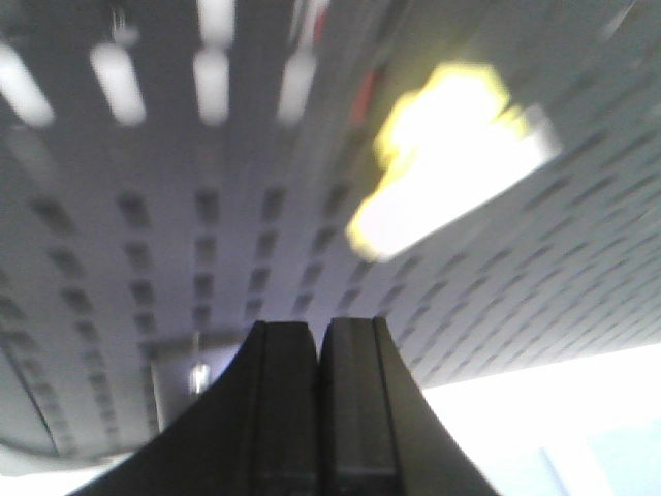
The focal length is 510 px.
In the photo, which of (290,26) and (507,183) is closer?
(290,26)

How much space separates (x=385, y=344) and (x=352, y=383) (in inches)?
0.61

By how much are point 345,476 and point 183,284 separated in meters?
0.09

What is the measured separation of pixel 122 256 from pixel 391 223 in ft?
0.25

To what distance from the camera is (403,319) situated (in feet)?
0.66

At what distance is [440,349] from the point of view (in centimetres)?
23.3

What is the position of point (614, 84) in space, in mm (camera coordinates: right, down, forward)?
(76, -37, 133)

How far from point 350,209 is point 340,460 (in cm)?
8.2

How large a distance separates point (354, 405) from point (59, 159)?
78 mm

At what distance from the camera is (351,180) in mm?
135

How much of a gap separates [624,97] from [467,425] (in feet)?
0.76

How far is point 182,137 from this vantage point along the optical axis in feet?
0.37

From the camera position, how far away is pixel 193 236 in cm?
13.4

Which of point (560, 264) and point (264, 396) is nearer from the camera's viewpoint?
point (264, 396)

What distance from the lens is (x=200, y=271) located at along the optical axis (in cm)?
14.4

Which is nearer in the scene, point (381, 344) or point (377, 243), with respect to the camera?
point (381, 344)

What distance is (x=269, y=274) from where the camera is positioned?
0.506 ft

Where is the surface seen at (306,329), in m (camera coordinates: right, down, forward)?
(-0.003, 0.021, 0.103)

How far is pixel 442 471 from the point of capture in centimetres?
6.8

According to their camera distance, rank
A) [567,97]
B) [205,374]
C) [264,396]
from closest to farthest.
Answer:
[264,396], [567,97], [205,374]

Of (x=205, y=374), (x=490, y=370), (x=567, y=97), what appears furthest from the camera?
(x=490, y=370)

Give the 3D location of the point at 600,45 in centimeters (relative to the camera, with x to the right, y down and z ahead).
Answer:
(6.7, -4.3, 12.2)

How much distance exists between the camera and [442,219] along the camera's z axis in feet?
0.52
